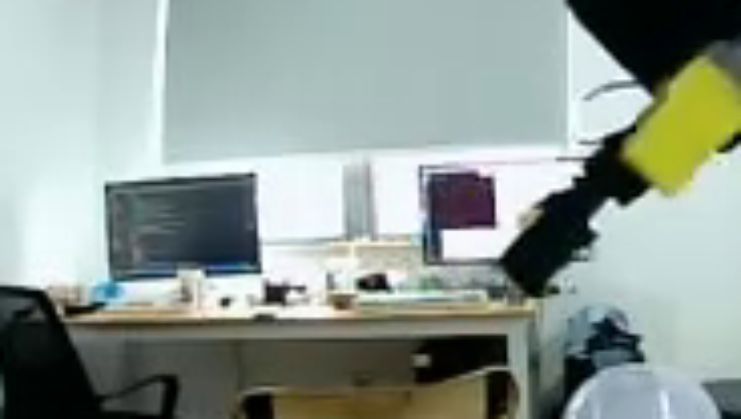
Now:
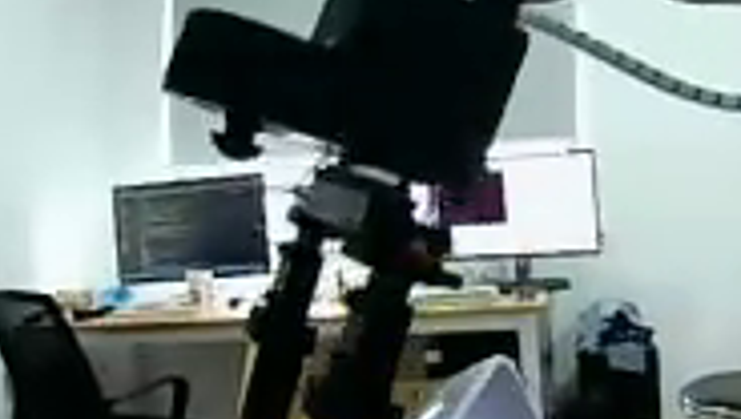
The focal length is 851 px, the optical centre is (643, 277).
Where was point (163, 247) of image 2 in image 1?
[154, 245]
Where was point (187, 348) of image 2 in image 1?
[177, 346]
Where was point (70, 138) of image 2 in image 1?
[65, 134]
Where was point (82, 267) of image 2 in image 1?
[73, 263]
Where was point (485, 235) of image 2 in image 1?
[474, 239]
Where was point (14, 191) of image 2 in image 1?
[8, 185]
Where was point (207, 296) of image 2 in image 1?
[198, 294]
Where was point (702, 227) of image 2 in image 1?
[691, 236]
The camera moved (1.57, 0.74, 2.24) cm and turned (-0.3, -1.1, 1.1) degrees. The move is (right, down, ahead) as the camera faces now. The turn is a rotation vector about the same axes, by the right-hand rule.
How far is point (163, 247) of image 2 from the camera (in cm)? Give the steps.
In image 1: (154, 245)
Lens distortion: too large to triangulate
Depth ≈ 246.1 cm
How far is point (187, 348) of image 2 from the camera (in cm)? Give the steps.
In image 1: (177, 346)
Lens distortion: too large to triangulate
Depth ≈ 255.4 cm
